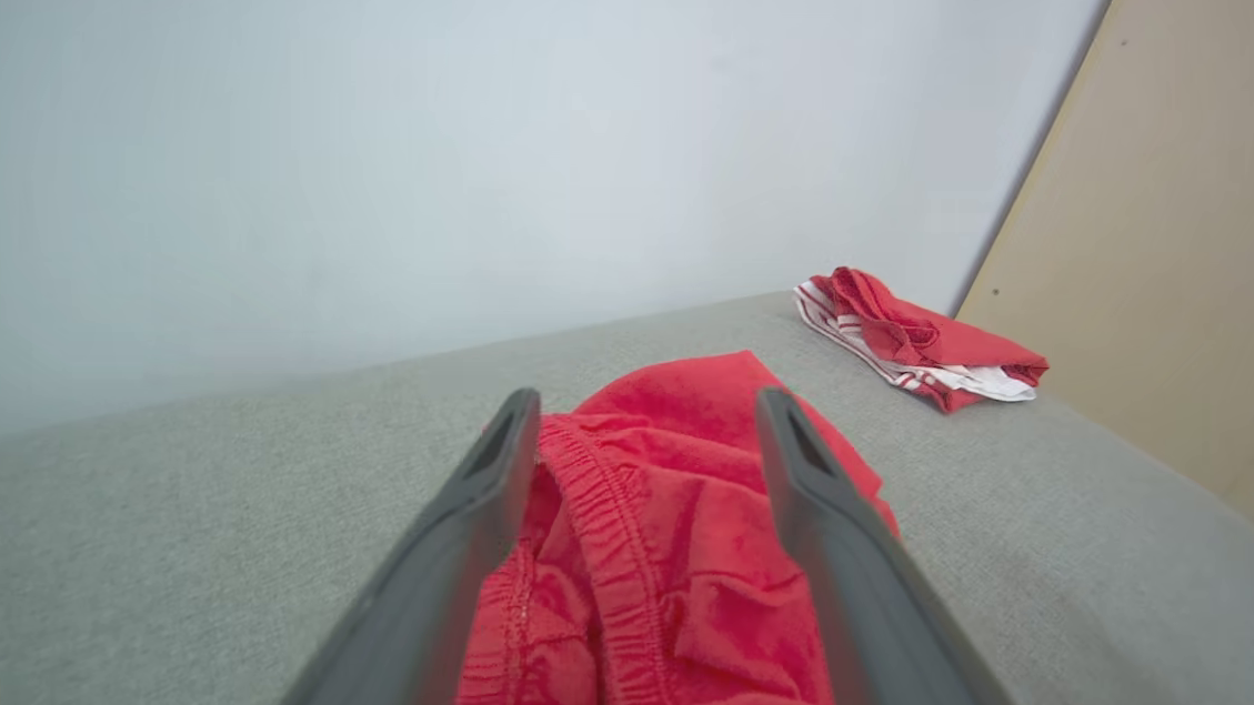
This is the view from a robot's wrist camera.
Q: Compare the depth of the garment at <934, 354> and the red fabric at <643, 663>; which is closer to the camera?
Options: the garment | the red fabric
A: the red fabric
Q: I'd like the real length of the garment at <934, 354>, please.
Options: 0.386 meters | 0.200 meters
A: 0.200 meters
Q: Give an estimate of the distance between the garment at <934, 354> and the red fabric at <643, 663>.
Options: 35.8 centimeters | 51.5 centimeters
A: 35.8 centimeters
